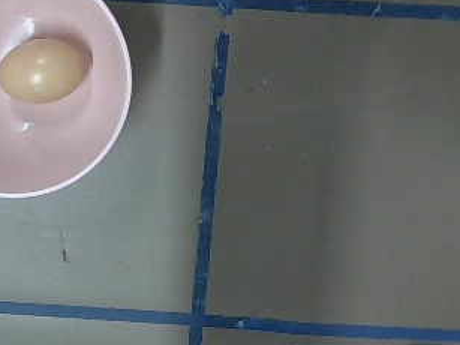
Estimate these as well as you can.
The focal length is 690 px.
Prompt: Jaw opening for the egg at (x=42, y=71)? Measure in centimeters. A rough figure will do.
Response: 5 cm.

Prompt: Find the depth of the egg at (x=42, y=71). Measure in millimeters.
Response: 456 mm.

